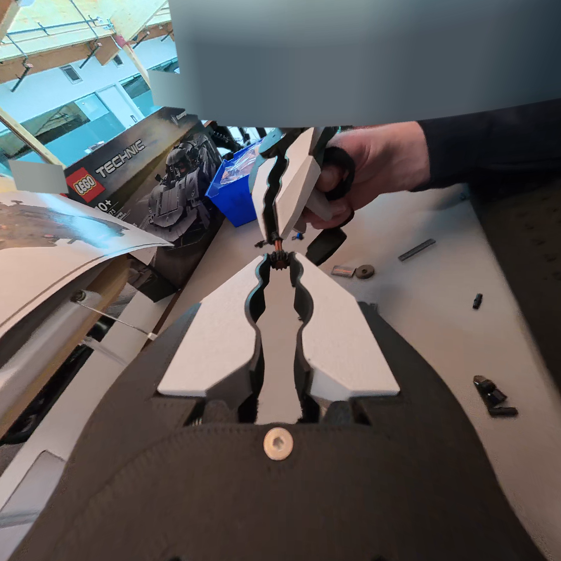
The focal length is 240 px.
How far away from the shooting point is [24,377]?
0.594ft

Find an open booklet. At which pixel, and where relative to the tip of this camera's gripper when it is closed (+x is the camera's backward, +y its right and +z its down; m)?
(60,242), offset (-0.075, -0.212, -0.021)

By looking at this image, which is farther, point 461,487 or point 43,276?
point 43,276

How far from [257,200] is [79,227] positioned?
214 millimetres

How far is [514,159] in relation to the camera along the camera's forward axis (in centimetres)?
24.7

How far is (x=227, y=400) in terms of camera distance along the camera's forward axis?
6.8 cm

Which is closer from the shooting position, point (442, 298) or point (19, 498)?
point (442, 298)

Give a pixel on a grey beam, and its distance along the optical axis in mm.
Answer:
(417,249), 298 mm

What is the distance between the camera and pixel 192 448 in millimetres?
48

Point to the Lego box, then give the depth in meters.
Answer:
[145, 188], 0.448 meters

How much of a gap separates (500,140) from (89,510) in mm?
371

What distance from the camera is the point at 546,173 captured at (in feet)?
0.861

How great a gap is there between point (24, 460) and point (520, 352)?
0.663m

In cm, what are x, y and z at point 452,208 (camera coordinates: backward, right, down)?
(-32.2, 23.5, -9.8)

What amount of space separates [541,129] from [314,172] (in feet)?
0.795

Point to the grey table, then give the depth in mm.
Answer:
(410, 318), 251 mm

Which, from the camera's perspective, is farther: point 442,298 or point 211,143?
point 211,143

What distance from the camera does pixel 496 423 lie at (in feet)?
0.569

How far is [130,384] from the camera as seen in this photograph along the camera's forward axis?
65 mm

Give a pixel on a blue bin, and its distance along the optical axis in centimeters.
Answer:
[233,197], 51.0 centimeters

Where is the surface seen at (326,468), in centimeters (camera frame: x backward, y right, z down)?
(-4.6, 0.9, 3.6)

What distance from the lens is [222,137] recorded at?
2.916 metres
